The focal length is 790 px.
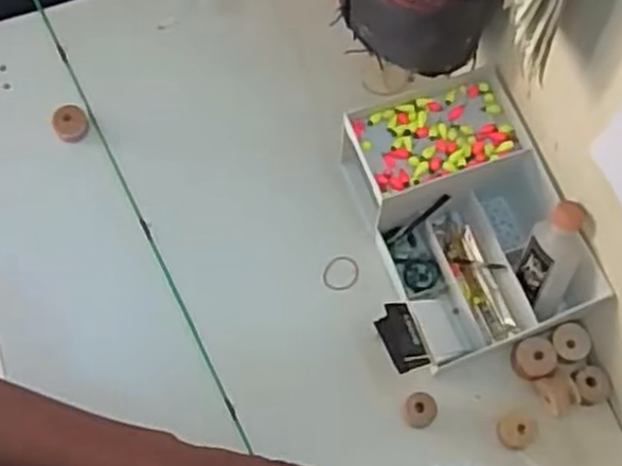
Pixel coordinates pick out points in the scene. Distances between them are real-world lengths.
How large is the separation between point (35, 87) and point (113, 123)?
96 mm

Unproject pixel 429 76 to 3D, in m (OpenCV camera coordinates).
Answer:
(0.105, -0.138, 0.693)

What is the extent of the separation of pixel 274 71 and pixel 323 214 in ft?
0.55

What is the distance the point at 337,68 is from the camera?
0.81 m

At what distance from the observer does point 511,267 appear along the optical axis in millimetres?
689

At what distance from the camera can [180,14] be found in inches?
32.64

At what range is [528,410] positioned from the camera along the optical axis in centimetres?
69.3

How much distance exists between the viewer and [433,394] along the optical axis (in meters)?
0.70

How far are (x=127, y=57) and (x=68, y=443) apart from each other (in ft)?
1.48

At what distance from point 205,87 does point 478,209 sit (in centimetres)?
30.4

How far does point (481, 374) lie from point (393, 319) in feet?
0.35

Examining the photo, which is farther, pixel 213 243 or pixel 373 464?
pixel 213 243

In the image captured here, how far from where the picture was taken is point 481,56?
2.271 feet

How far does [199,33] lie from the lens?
0.83 metres

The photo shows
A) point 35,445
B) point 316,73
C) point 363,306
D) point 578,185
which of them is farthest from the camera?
point 316,73

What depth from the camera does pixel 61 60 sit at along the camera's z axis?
814mm

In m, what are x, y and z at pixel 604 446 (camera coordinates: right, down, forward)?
(0.253, 0.184, 0.688)

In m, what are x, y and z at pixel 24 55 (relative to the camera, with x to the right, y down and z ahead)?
(-0.298, -0.185, 0.812)

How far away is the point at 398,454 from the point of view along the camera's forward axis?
68.4cm

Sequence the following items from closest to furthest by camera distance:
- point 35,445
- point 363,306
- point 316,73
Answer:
point 35,445 < point 363,306 < point 316,73

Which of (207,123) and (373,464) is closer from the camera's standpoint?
(373,464)

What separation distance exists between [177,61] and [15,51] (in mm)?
169
